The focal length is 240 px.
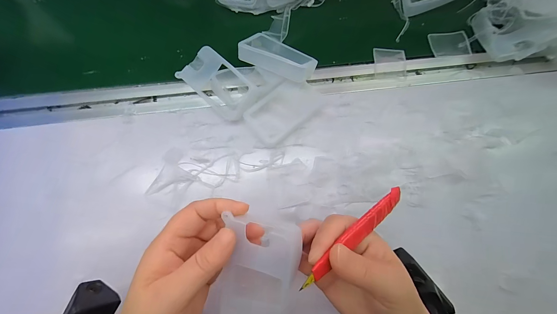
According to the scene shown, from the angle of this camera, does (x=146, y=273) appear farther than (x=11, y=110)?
No

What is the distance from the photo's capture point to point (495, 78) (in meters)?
0.337

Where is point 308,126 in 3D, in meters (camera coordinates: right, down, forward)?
(0.038, -0.040, 0.304)

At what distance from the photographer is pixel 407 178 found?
294mm

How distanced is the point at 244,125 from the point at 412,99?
0.229 m

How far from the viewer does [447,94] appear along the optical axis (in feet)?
1.066

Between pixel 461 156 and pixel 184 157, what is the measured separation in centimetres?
34.5

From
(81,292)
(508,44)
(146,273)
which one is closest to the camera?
(146,273)

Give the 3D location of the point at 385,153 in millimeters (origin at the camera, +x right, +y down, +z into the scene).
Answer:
(133, -4, 296)

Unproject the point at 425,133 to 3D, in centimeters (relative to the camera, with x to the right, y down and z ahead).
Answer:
(19.1, -3.0, 30.9)

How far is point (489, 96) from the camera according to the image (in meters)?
0.331

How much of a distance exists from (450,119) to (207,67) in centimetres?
32.6

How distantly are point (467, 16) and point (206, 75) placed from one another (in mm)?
403

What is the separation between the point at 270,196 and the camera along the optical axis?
284 millimetres

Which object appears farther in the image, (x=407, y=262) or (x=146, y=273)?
(x=407, y=262)

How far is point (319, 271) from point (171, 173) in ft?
0.702

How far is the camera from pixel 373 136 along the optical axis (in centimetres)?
30.4

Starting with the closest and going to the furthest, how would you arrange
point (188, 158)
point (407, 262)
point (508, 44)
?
point (407, 262)
point (188, 158)
point (508, 44)

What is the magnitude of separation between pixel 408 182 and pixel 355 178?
0.067 meters

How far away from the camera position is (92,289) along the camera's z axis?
0.199 m

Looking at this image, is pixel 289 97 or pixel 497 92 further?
pixel 497 92

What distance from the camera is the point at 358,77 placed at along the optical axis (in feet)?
1.102

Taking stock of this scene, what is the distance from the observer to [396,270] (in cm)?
17.2
